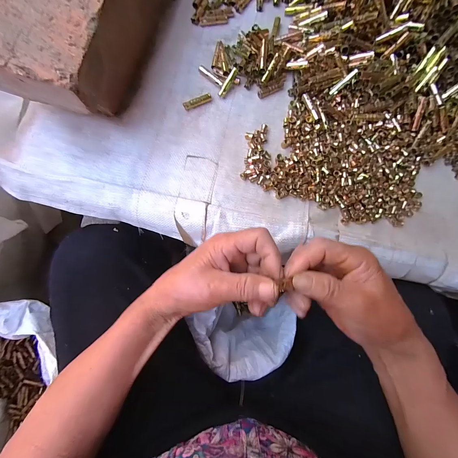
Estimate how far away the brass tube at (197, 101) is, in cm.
32.2
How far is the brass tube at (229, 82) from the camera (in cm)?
32.3
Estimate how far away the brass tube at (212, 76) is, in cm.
32.9
